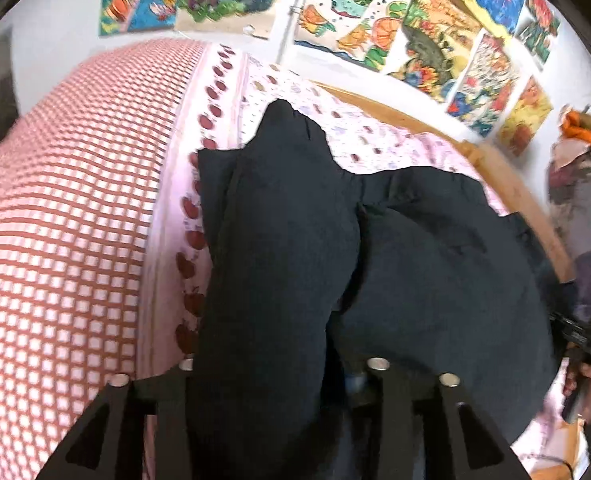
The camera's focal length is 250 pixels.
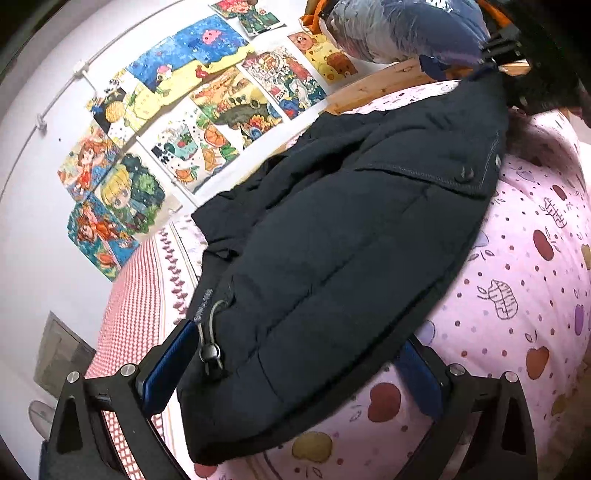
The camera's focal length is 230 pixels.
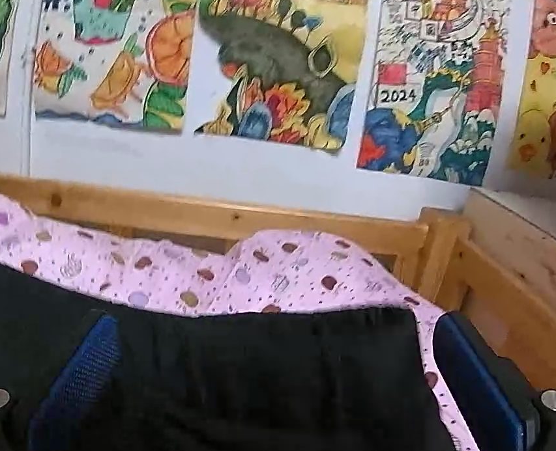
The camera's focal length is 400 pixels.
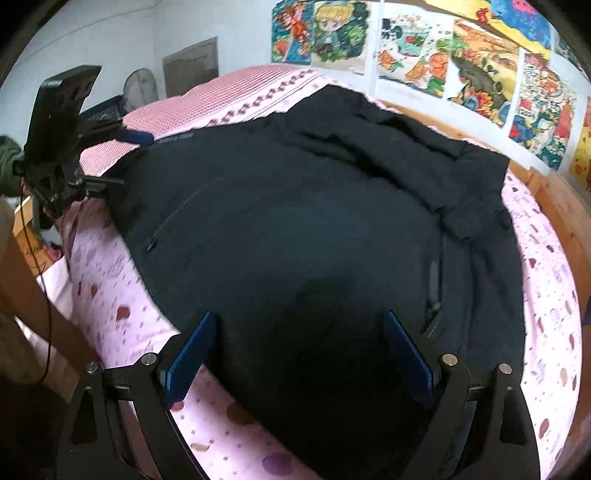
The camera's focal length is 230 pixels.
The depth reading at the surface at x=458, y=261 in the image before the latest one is 23.1 inches.
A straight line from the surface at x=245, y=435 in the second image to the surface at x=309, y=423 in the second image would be 1.3 inches long.
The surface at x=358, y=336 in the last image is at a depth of 4.6 inches.
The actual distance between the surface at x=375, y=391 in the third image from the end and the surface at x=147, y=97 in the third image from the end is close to 42.9 inches.
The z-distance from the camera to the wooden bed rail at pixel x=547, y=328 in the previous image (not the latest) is 15.0 inches.
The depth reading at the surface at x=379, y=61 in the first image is 20.8 inches.
